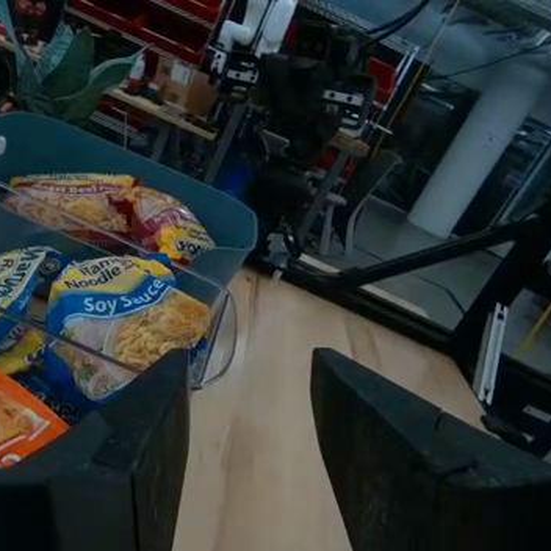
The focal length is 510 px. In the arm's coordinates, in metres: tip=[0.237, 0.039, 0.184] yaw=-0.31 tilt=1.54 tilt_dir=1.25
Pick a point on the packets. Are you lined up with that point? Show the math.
Packets: pixel (104, 313)
Going straight down, the gripper lands: below the picture
Error right in the picture ≈ -0.041 m
Error up in the picture ≈ 0.184 m
Picture right, in the arm's axes = (cos(yaw), sin(yaw)) = (cos(-0.31), sin(-0.31)) = (0.952, -0.305)
Picture up, in the arm's axes = (-sin(yaw), cos(yaw)) = (0.305, 0.952)
Move = error right × picture right + error up × picture up = -0.041 × (0.952, -0.305) + 0.184 × (0.305, 0.952) = (0.017, 0.188) m
New position = tip + move = (0.237, 0.039) + (0.017, 0.188) = (0.254, 0.227) m
Length of the move = √(0.017² + 0.188²) = 0.189 m
Lined up (within 0.02 m)? 0.189 ≥ 0.02, so no
